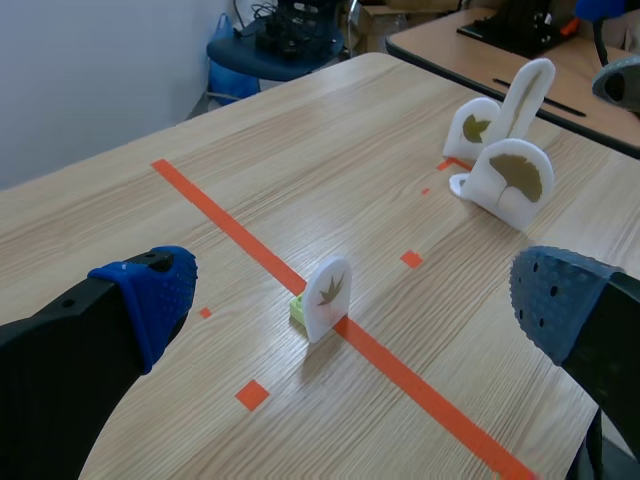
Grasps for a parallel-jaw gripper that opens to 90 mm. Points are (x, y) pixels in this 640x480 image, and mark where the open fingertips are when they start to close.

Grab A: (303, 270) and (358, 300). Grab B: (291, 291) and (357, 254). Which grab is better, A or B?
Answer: A

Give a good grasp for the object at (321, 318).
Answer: [[293, 314], [358, 269]]

